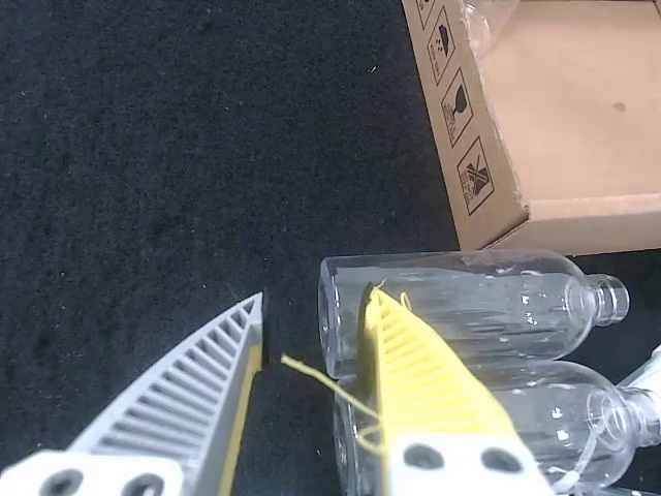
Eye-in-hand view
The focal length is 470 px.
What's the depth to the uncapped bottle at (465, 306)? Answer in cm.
16 cm.
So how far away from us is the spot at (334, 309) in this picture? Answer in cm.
About 15 cm.
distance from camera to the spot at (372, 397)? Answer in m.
The spot at (372, 397) sits about 0.11 m away.
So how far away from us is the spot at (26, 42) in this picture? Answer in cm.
24 cm, roughly.
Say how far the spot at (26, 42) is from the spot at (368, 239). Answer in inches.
Looks like 8 in.
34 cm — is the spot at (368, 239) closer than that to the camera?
Yep
